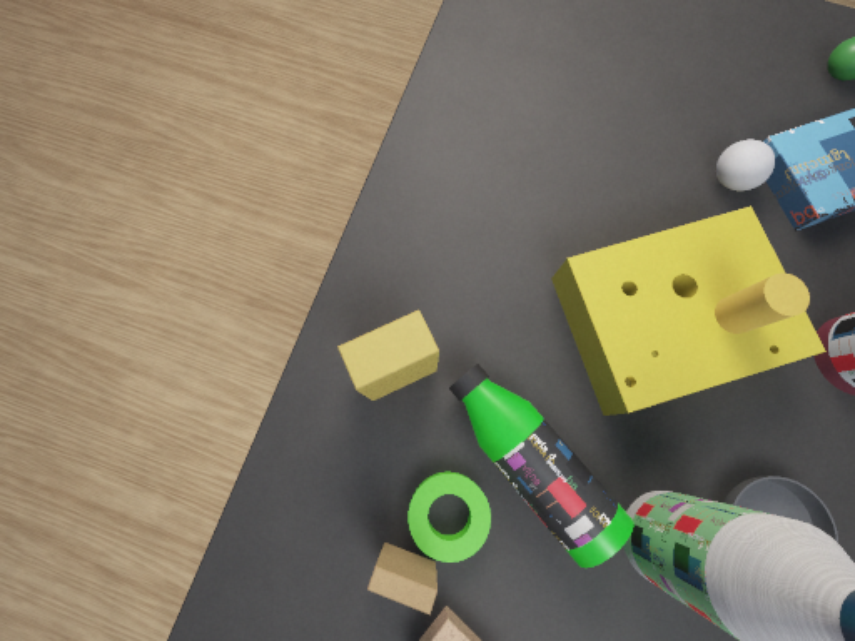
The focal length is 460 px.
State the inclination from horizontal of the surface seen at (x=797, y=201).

roughly 89°

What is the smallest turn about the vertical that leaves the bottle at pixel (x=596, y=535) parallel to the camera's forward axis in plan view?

roughly 40°

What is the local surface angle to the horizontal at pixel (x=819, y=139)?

roughly 0°

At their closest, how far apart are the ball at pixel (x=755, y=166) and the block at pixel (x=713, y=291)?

roughly 3.6 centimeters

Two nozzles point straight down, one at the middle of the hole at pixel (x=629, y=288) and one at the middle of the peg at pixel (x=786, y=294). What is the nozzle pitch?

roughly 7.9 centimeters

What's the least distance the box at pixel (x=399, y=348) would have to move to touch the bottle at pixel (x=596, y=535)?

roughly 1.9 centimeters

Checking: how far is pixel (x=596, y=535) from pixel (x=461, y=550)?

roughly 9.4 centimeters

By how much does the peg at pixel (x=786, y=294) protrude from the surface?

roughly 5.2 centimeters

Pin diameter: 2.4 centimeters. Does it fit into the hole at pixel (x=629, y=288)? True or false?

false

